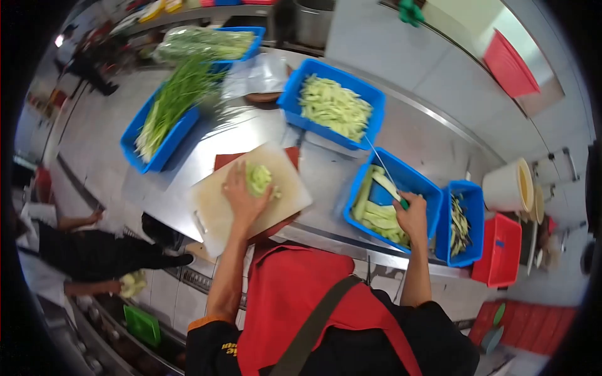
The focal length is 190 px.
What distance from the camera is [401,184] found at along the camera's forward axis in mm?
607

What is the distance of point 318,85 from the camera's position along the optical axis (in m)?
0.568

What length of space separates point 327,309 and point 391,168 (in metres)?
0.474

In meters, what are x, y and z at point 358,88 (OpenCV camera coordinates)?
(0.172, -0.339, 0.572)

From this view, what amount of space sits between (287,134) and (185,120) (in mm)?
337

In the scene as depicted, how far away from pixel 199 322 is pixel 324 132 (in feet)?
1.924

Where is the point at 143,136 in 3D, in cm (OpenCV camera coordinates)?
(-60.1, -19.0, 49.7)

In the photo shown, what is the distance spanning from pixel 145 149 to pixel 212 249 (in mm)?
438

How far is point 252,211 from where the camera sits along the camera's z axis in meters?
0.479

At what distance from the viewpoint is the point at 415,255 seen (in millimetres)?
381

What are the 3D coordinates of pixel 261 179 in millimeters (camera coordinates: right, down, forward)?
(-128, -26, 535)

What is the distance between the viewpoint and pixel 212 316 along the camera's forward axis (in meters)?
0.289

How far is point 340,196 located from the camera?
60.3 centimetres

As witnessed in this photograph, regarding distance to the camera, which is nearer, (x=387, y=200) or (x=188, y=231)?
(x=188, y=231)

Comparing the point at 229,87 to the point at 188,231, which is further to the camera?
the point at 229,87

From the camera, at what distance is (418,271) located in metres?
0.362

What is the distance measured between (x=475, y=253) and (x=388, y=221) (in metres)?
0.448

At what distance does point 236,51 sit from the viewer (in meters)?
0.533

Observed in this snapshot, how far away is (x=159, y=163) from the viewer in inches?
20.09

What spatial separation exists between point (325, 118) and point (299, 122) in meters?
0.085
